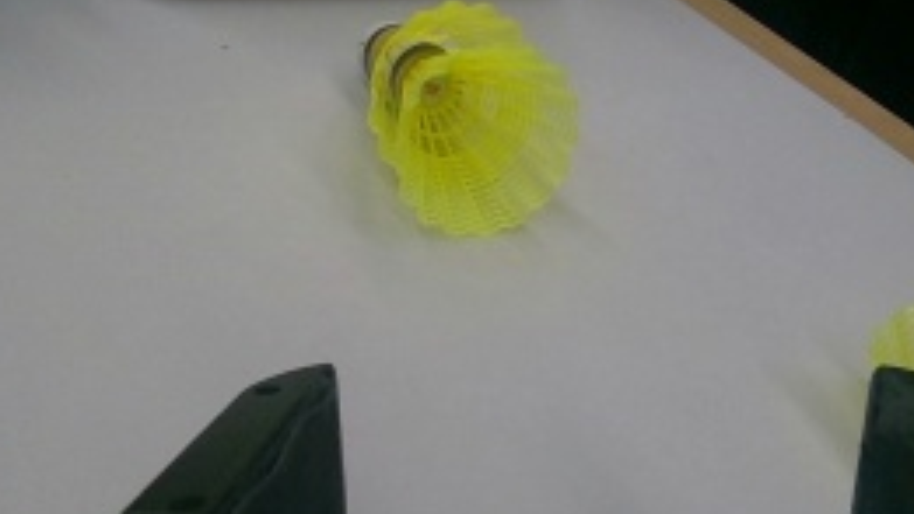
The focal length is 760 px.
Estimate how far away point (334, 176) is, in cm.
26.6
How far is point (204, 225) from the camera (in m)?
0.233
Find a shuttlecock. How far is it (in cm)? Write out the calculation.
Pixel: (471, 117)
Edges: (430, 12), (518, 222)
Size in the image = √((518 − 430)² + (222 − 12)²) = 228 px
Physical size ≈ 7.4 cm
Depth = focal length × physical size / size in the image = 760 × 7.4 / 228 = 24.7 cm
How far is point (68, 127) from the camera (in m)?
0.248
